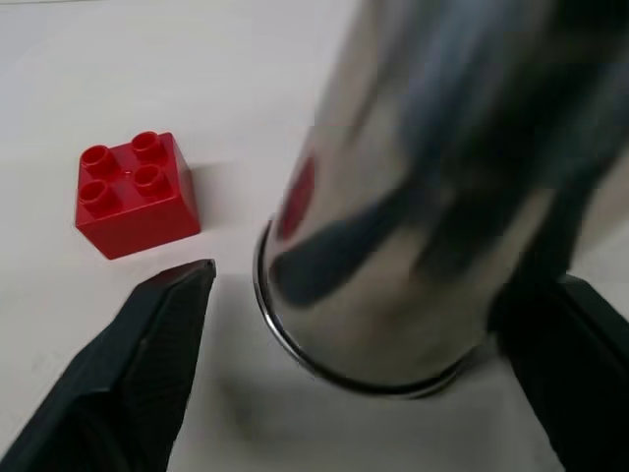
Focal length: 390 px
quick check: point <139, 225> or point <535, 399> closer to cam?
point <535, 399>

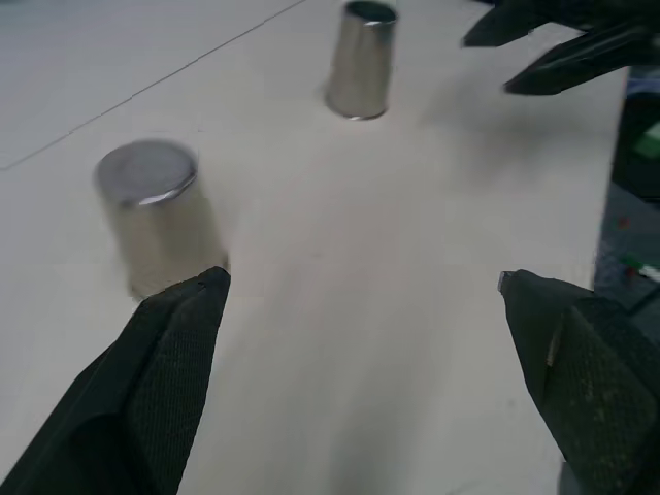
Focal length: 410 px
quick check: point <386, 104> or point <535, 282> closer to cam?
point <535, 282>

